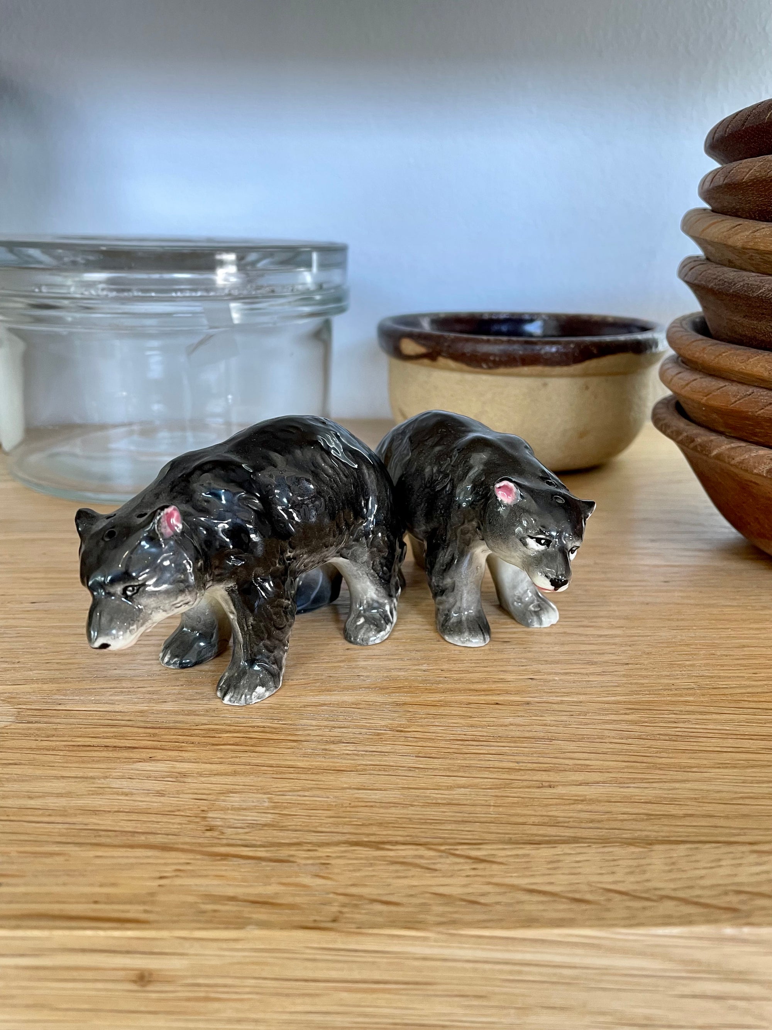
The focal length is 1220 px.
The black bear figurine at pixel (248,550) — depth (cm)? Round it. Answer in a sentence.
The z-distance from the camera to the black bear figurine at pixel (248,550) is 33 centimeters.

Depth to the stoneware bowl at pixel (530,376), please. Measure in cm. Round it. Answer in a sentence.
The distance between the camera and the stoneware bowl at pixel (530,376) comes out to 49 centimeters.

Using depth, how far is the black bear figurine at pixel (248,550) from the stoneware bowl at pixel (530,376) (cm)? Round it. Answer in a sentence.
The real-world distance between the black bear figurine at pixel (248,550) and the stoneware bowl at pixel (530,376) is approximately 20 centimeters.

Based on this photo, what's the distance between the spot at pixel (510,230) and the spot at pixel (245,178) (cm)? Round it. Answer in a sentence.
The estimated distance from the spot at pixel (245,178) to the spot at pixel (510,230) is 13 centimeters.

What is the distance between the camera and the spot at pixel (510,230) (cm)? Round it. Answer in a sentence.
The spot at pixel (510,230) has a depth from the camera of 59 centimeters.

How far is the spot at pixel (67,797) to the spot at pixel (705,620) (cm)? Round it. Answer in a sentence.
From the spot at pixel (67,797) to the spot at pixel (705,620) it is 21 centimeters.

